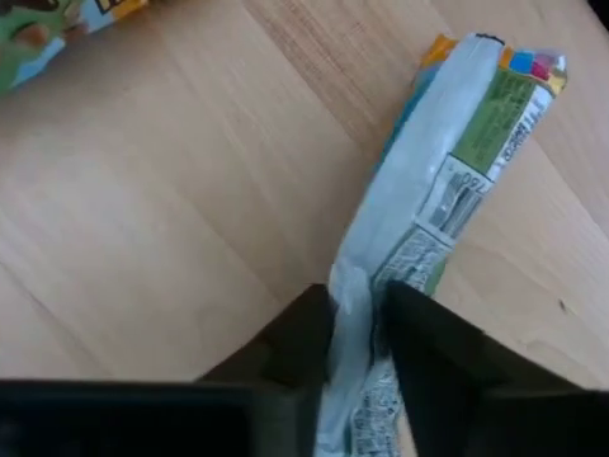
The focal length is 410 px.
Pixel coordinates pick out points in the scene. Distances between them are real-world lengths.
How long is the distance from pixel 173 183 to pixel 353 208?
0.052 meters

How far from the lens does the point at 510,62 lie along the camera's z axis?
103 mm

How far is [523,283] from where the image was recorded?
133mm

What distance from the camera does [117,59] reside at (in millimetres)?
113

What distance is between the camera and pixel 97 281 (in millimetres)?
111

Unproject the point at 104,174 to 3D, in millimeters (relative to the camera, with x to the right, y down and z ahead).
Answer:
(-54, -15, 112)

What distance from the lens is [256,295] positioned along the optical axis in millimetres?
118

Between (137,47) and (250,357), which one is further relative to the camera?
(137,47)

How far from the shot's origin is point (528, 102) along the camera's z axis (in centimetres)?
10.1

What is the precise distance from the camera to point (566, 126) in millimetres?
138

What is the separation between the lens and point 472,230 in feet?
0.428

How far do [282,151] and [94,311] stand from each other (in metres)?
0.068

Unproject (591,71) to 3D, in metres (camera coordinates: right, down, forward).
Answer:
(0.099, -0.054, 0.140)

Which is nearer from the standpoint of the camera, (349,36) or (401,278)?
(401,278)

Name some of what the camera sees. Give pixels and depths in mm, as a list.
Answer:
- granola bar [454, 178]: 102 mm

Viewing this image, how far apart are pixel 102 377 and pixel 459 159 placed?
0.361 ft

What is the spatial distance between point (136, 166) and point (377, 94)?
0.242ft
